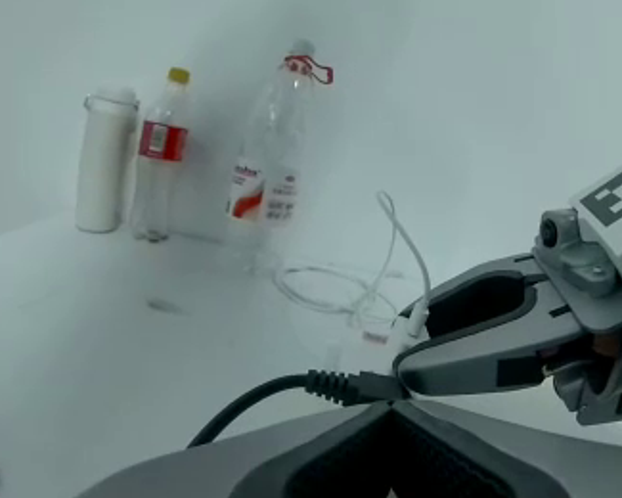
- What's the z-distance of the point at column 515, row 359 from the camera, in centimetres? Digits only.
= 10.5
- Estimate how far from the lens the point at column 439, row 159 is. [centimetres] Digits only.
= 47.2
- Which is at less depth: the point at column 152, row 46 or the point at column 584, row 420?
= point at column 584, row 420
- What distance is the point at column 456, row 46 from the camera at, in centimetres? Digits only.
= 41.8
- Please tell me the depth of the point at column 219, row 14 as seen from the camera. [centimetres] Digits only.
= 38.3
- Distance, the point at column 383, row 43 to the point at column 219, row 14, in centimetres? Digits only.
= 26.2
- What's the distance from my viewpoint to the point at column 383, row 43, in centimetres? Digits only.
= 41.2
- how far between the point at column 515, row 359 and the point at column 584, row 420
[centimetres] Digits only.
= 8.8
